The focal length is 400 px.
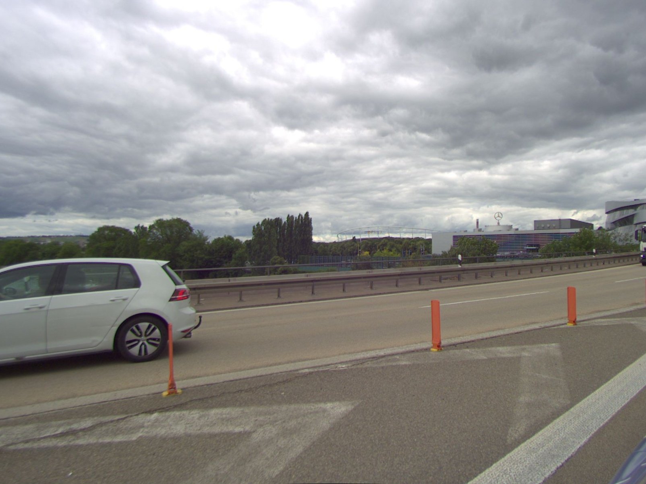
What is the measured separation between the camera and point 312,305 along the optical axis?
11.8m

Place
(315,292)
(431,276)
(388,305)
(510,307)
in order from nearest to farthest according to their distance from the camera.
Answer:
(510,307) < (388,305) < (315,292) < (431,276)

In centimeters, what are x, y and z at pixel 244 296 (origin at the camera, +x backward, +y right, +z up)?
(-1392, -270, -181)

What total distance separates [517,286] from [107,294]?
14240mm

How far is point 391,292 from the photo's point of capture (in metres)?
15.1

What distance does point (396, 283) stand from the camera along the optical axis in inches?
673

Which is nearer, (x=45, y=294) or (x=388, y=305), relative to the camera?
(x=45, y=294)

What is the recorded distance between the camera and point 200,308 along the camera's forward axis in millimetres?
11829

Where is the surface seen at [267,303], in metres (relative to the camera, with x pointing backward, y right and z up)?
(-12.73, -1.74, -1.87)

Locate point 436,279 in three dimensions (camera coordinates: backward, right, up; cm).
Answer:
(-1859, 531, -168)

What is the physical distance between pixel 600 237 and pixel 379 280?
179 ft

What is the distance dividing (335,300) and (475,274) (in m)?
10.8

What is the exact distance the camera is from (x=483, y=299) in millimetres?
11470

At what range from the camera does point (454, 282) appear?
17527mm

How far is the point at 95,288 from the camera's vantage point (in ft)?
18.0

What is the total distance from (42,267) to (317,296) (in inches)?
365

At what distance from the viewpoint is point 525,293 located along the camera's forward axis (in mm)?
12719

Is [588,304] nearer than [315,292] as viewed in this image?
Yes

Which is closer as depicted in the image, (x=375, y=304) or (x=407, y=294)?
(x=375, y=304)

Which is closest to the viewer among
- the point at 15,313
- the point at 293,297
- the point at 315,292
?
the point at 15,313

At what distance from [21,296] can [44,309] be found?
0.32 m

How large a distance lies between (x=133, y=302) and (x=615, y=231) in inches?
2720

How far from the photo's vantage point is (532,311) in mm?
8773
